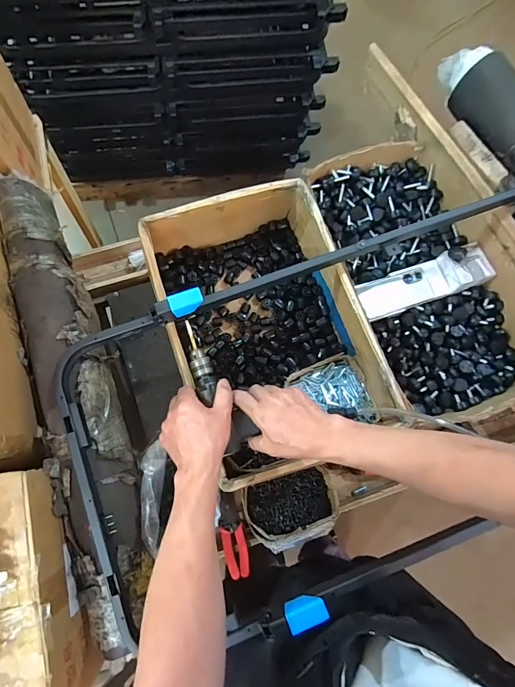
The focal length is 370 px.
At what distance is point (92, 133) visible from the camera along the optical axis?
4.799 ft

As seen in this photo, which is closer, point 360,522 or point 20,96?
point 20,96

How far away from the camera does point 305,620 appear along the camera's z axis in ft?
1.545

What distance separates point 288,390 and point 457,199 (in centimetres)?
63.0

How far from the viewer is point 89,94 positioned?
47.22 inches

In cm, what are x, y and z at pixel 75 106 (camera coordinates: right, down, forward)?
(-63.1, -80.8, 125.3)

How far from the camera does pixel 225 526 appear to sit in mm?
739

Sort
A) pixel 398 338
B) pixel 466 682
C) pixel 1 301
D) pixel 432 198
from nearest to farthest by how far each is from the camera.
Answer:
pixel 466 682 < pixel 1 301 < pixel 398 338 < pixel 432 198

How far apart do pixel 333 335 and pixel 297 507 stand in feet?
1.196

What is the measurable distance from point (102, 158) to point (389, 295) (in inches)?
53.74

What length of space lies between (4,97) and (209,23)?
0.678m

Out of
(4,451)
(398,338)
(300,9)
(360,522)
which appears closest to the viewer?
(4,451)

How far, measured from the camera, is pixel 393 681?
330 millimetres

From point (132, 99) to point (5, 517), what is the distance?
1281mm

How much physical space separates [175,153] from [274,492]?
1304 millimetres

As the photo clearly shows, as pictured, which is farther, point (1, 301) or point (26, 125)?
point (26, 125)

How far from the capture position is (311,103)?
1350mm

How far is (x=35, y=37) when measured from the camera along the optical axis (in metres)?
1.046

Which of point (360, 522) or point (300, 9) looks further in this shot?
point (360, 522)

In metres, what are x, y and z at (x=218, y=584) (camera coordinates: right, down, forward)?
(-0.047, 0.282, 0.419)

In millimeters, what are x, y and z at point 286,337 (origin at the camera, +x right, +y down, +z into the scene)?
(56, -9, 815)

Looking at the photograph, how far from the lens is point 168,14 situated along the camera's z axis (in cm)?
104.2

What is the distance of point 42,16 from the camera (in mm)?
996
